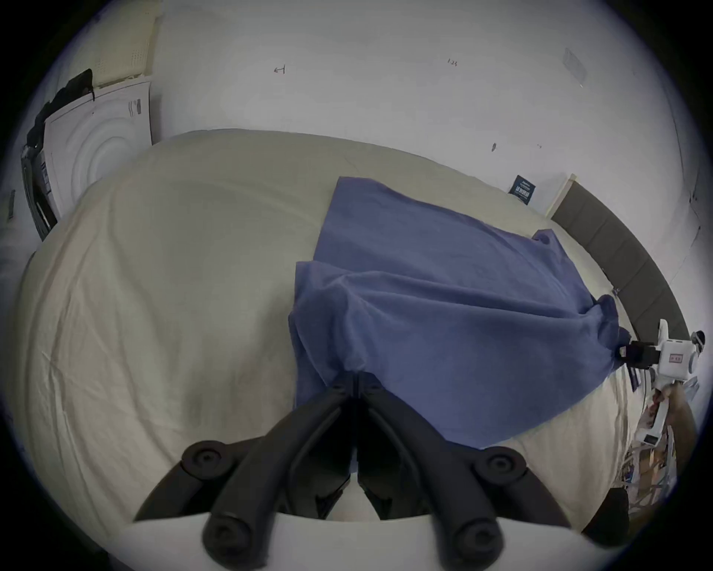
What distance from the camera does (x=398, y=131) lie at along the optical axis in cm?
69.9

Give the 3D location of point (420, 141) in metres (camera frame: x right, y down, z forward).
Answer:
(0.269, -0.612, 0.730)

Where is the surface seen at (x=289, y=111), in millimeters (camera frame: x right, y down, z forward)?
(-267, -695, 618)

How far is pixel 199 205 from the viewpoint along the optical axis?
219 mm

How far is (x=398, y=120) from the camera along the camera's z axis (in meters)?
0.67

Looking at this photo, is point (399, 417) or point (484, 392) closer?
point (399, 417)

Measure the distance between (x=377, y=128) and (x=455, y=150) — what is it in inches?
14.23

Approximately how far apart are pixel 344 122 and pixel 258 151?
0.47 meters

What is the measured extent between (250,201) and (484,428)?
368 millimetres

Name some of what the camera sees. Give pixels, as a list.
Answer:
- white appliance [100, 147]

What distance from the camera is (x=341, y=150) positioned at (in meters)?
0.51

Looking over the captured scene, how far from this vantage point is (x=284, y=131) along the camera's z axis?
0.65 meters

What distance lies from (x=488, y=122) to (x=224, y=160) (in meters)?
1.02

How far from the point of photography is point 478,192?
0.58 metres

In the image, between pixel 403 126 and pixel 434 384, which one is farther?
pixel 403 126

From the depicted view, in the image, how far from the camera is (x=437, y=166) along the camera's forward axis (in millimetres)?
689

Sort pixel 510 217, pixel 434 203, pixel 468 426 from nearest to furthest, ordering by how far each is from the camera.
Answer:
pixel 468 426 < pixel 434 203 < pixel 510 217

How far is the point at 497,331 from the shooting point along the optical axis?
189 millimetres
